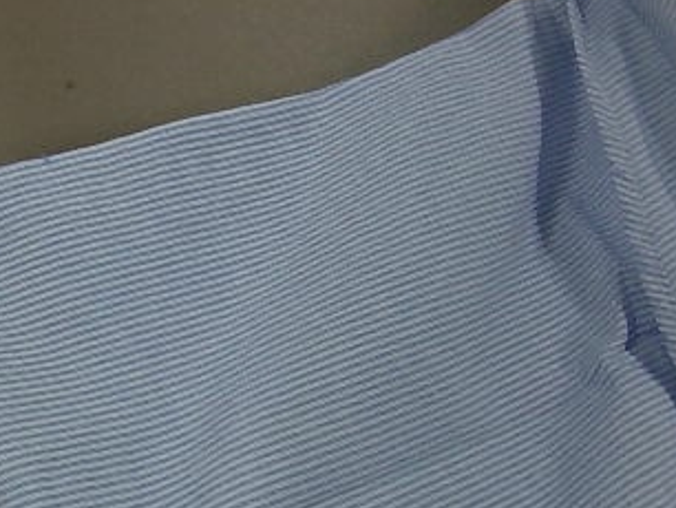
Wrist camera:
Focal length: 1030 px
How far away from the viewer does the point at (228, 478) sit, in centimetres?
29.5
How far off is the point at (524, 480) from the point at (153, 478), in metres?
0.115
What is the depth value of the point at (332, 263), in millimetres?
340
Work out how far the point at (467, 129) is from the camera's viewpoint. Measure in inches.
14.9
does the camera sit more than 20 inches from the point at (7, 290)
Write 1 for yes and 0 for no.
0
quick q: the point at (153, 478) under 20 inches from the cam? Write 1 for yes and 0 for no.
1
